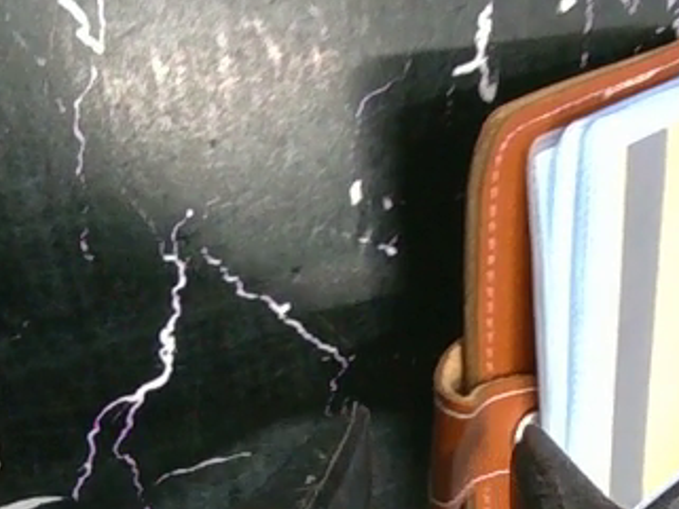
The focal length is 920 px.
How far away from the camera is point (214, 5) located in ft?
0.429

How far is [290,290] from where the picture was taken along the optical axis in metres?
0.153

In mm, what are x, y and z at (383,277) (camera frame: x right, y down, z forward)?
(8, 4, 162)

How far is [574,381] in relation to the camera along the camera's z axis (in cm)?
16.2

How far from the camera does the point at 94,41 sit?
12.5cm

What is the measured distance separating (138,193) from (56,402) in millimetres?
34

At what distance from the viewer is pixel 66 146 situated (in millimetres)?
128

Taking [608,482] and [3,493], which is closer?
[3,493]

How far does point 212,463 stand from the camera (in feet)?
0.516

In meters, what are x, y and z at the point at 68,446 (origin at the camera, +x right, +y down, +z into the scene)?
(-0.041, 0.030, 0.143)

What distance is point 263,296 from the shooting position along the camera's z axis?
151mm

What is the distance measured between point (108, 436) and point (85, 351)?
0.051ft

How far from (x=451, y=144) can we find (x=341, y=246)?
0.086 feet

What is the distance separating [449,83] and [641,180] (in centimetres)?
3.8

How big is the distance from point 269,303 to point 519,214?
43 mm

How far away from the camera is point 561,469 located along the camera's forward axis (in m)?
0.112

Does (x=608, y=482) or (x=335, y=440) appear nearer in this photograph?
(x=335, y=440)

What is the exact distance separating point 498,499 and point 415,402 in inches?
0.96

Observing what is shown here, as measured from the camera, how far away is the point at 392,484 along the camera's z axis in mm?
181

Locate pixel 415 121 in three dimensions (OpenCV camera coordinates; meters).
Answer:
(0.013, -0.022, 0.153)
